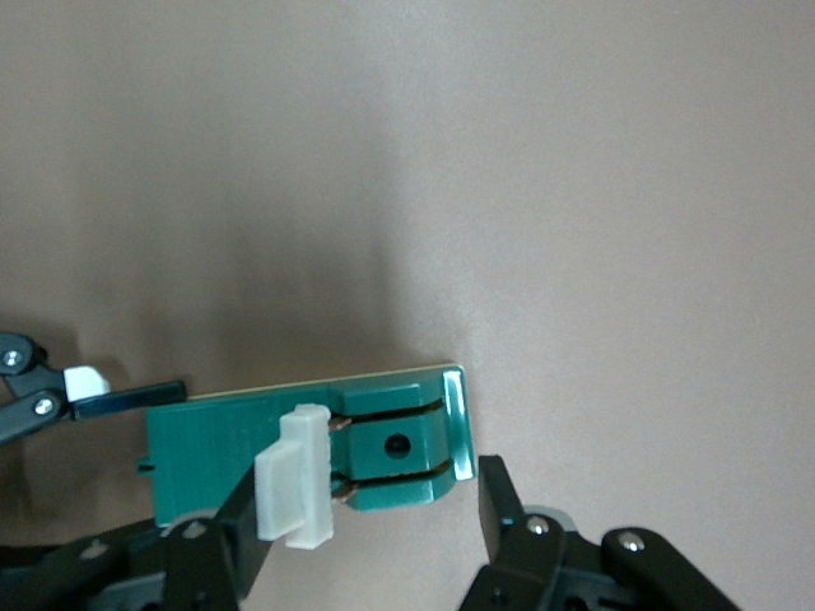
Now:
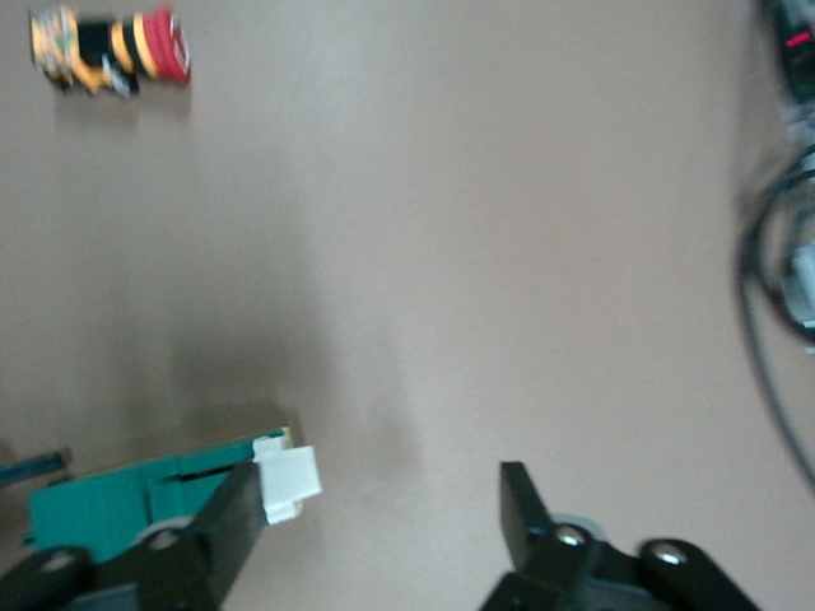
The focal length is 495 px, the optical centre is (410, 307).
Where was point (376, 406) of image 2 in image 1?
[570, 350]
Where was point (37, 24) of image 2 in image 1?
out of view
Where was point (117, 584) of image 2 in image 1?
on the gripper
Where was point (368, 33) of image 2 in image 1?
out of view
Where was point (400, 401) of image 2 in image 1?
[601, 347]
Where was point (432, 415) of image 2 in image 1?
[640, 370]
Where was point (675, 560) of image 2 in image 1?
on the gripper
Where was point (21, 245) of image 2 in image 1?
[135, 91]
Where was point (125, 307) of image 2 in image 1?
[260, 186]
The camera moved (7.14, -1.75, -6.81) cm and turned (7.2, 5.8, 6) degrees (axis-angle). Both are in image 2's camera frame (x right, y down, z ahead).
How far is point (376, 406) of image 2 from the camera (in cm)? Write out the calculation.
In image 1: (570, 350)
Lens distortion: small
Corrected for the turn = (570, 350) rotated by (-7.2, -5.8, -6) degrees = (525, 397)
Shift in x = 525 - 376 = 149 px
Pixels from centre = 525 - 410 = 115 px
Depth = (focal length * move right - pixels from centre * move ahead) / shift = (495 * 7.14 - 115 * (-6.81)) / 149 = (3534.3 - (-783.15)) / 149 = 4317.45 / 149 = 29.0 cm
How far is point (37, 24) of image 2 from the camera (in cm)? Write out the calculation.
In image 1: out of view, so can't triangulate
Depth: about 26.9 cm
